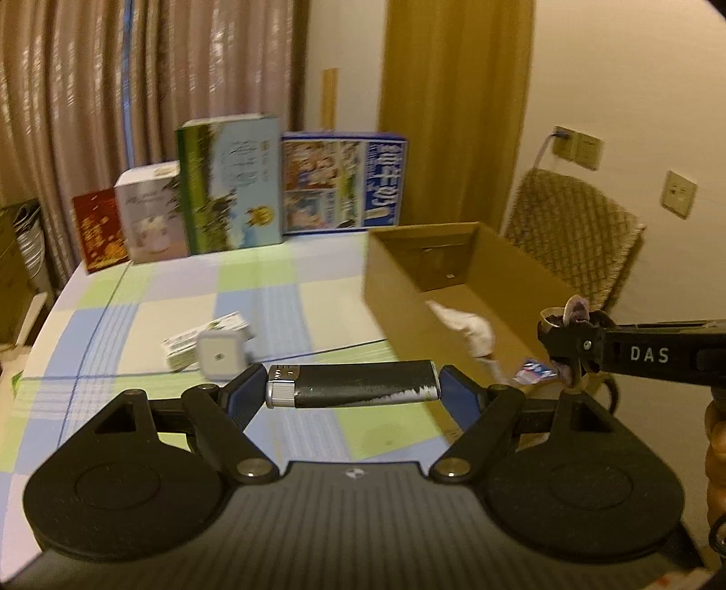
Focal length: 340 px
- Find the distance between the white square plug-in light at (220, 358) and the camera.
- Approx. 39.7 cm.
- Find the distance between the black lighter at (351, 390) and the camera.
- Approx. 14.4 cm.
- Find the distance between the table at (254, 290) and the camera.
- Approx. 57.4 cm.
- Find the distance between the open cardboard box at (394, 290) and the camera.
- Approx. 42.6 cm.
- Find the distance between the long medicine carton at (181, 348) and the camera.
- Approx. 40.8 cm.
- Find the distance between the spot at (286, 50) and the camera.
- Approx. 121.6 cm.
